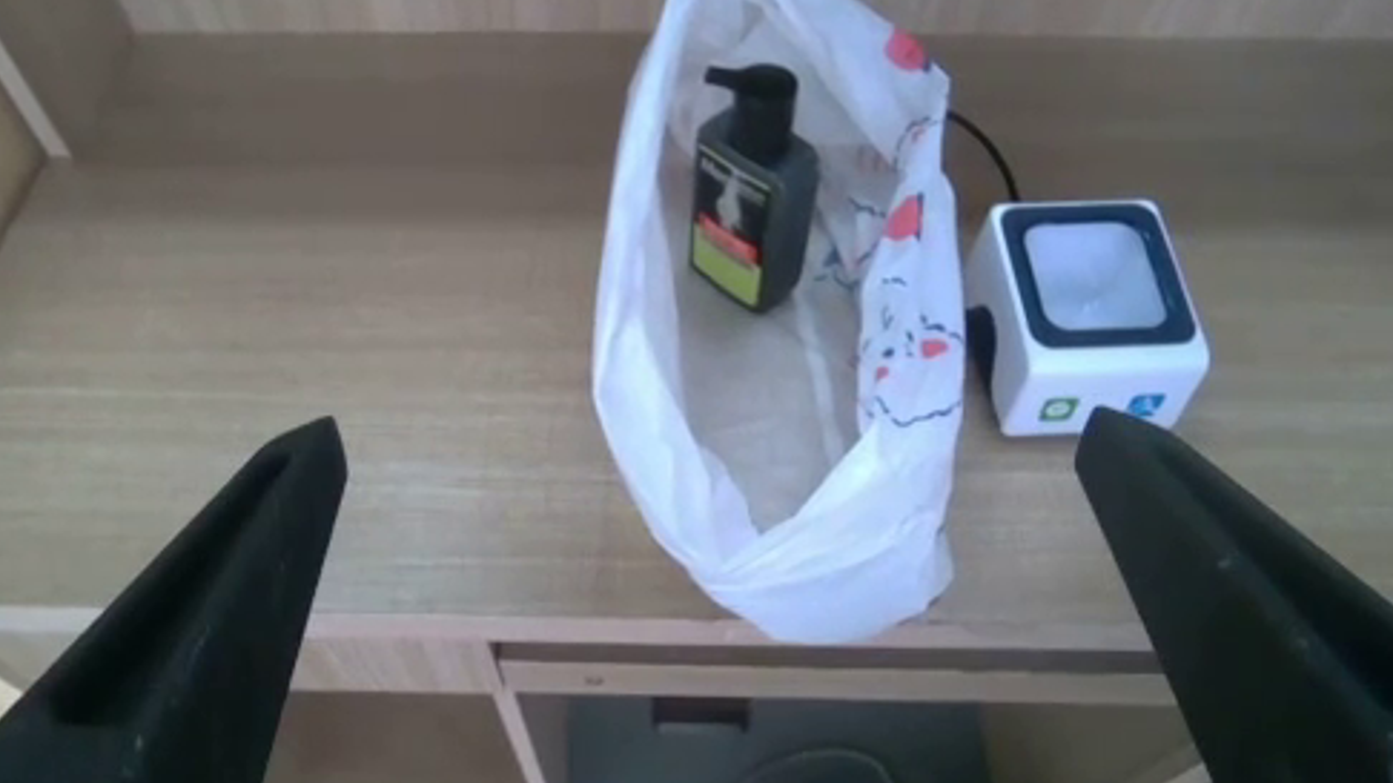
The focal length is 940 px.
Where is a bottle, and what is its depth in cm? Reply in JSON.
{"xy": [755, 159], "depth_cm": 46.9}
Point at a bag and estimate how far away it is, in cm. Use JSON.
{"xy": [781, 414], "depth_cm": 50.6}
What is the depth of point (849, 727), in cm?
114.6
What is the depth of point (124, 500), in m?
0.47
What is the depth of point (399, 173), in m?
0.61
